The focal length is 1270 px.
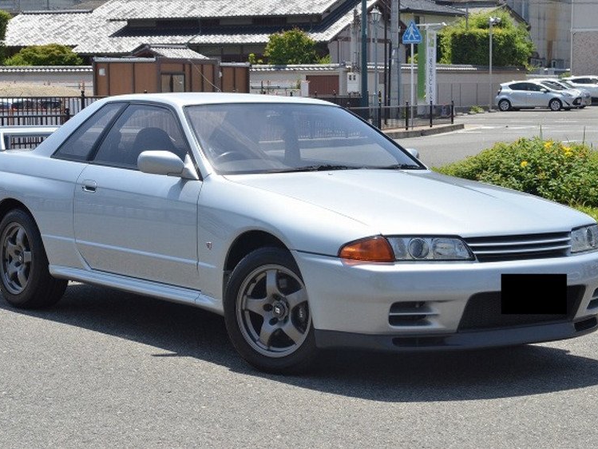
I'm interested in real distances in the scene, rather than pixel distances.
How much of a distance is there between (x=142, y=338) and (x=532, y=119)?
46.5 meters

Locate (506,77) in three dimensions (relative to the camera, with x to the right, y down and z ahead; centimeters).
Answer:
(1245, -878, 7638)

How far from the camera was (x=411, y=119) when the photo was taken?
40864mm

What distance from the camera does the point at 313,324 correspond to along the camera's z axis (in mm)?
6403

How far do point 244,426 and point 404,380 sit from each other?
1.24m

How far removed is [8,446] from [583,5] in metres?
76.8

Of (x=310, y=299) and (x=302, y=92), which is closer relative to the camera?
(x=310, y=299)

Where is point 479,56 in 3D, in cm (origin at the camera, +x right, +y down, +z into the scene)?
(1102, -1027, 7781)

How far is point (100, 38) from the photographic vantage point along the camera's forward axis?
7506cm

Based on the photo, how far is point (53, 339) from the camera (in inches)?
301

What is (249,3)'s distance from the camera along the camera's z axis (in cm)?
7399

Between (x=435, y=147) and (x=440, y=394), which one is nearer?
(x=440, y=394)

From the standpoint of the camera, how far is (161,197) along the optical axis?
7.39 metres

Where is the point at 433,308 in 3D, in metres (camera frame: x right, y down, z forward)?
(0.65, 0.41, 6.19)

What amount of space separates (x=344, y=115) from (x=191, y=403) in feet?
9.25

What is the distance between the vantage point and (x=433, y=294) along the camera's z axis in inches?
241

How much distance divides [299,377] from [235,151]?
4.97 feet

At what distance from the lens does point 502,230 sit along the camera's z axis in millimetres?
6353

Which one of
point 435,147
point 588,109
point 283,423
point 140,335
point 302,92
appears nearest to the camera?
point 283,423

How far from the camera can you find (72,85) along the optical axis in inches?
2522

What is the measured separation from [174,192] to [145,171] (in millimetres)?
204

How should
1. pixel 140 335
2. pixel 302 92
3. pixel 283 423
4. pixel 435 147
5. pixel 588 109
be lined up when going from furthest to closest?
1. pixel 588 109
2. pixel 302 92
3. pixel 435 147
4. pixel 140 335
5. pixel 283 423
